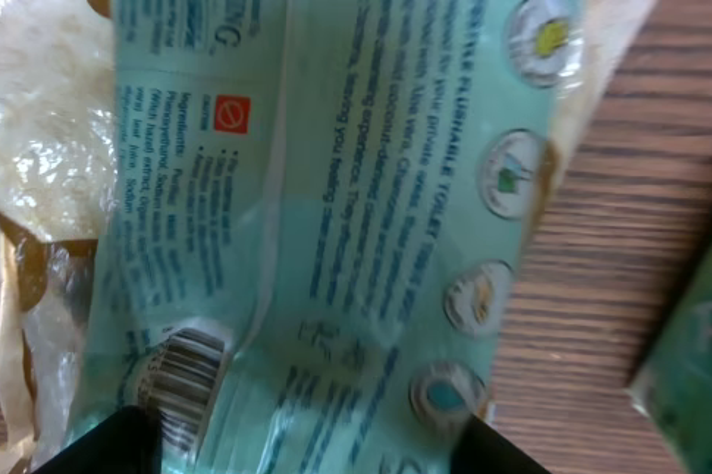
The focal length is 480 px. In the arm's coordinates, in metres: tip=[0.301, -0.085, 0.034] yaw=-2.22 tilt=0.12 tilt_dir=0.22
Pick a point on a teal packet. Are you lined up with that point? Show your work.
Teal packet: pixel (692, 391)
Going straight down, the gripper lands at: (283, 433)
Offset right in the image ≈ 0.090 m
Offset up in the image ≈ 0.002 m
Image right, in the arm's axes = (cos(yaw), sin(yaw)) = (cos(-2.22), sin(-2.22)) = (-0.605, -0.797)
Image up, in the arm's axes = (-sin(yaw), cos(yaw)) = (0.797, -0.605)
Move = offset right × image right + offset up × image up = 0.090 × (-0.605, -0.797) + 0.002 × (0.797, -0.605) = (-0.053, -0.073) m
New position = tip + move = (0.301, -0.085) + (-0.053, -0.073) = (0.248, -0.158) m
Length of the move = √((-0.053)² + (-0.073)²) = 0.090 m
Lined up (within 0.02 m)? 0.090 ≥ 0.02, so no
